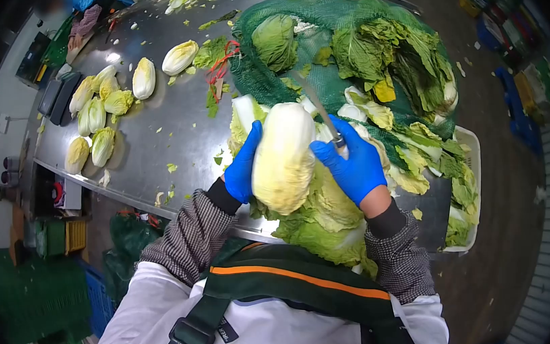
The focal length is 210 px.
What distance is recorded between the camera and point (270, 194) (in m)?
0.29

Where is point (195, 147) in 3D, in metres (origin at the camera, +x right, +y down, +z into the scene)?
(-0.227, -0.070, 0.558)

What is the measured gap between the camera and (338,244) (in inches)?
17.35

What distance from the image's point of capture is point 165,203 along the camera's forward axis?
546 mm

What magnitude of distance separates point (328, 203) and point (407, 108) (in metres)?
0.44

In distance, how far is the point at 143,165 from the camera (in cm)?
56.5

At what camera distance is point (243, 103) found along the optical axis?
1.791 ft

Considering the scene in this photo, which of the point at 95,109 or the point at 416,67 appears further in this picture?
the point at 95,109

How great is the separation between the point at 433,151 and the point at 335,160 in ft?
1.43

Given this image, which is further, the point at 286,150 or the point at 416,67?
the point at 416,67

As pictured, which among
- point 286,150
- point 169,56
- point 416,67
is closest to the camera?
point 286,150

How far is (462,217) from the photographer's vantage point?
1.894 feet

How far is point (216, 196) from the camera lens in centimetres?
33.7

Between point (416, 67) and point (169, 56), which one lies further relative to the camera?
point (169, 56)

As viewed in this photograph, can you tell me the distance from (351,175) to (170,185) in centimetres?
50.1

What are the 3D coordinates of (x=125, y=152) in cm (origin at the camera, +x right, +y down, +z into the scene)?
(-52.2, -7.3, 58.2)

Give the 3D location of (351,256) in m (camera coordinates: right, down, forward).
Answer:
(0.165, 0.180, 0.397)

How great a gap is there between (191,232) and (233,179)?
0.11 meters

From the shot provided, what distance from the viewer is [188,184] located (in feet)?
1.79

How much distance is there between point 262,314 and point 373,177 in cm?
22.3

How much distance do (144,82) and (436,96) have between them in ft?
2.90

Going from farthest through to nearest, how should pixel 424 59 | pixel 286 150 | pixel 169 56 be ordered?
pixel 169 56, pixel 424 59, pixel 286 150

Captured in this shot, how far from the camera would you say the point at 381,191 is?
0.806 ft
